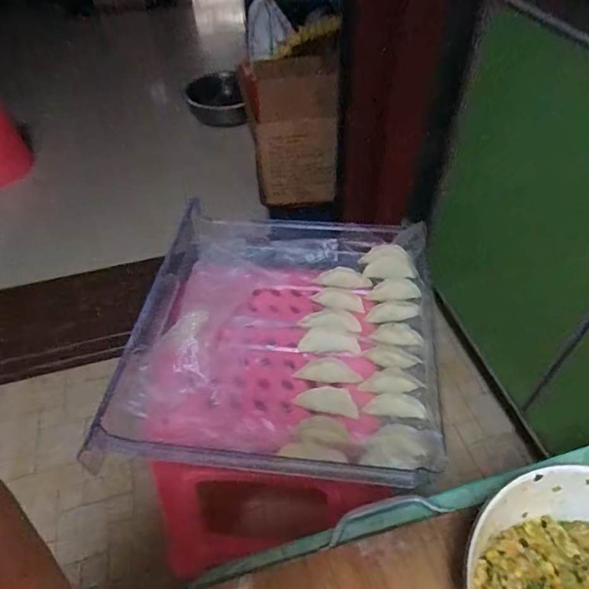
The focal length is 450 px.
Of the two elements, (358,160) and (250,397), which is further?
(358,160)

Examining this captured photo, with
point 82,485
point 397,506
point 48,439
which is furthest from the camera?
point 48,439

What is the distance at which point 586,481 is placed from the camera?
0.359 m

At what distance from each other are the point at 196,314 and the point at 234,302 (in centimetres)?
6.8

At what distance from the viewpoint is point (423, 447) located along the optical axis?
47.4 cm

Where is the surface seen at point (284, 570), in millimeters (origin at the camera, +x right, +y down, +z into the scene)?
(-9, 235, 387)

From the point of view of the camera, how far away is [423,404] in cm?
52.4

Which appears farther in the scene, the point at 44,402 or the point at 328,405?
the point at 44,402

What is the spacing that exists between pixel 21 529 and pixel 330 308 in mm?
427

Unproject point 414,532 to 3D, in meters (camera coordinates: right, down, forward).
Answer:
(0.105, 0.208, 0.398)

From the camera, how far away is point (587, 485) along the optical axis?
1.180 feet

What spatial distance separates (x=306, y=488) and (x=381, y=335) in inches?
18.40

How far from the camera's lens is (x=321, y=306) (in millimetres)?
629

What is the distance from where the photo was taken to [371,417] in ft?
1.738

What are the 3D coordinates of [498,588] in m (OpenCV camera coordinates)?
(0.155, 0.224, 0.346)

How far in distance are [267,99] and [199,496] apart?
847 mm

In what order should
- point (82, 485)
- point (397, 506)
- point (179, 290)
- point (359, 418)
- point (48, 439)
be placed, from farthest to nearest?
point (48, 439) → point (82, 485) → point (179, 290) → point (359, 418) → point (397, 506)

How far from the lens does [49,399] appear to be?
1093 millimetres

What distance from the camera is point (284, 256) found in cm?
72.3

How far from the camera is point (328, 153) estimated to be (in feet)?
3.967

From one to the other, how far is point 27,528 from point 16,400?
3.098 feet

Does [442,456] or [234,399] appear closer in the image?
[442,456]

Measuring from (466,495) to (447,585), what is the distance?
86mm
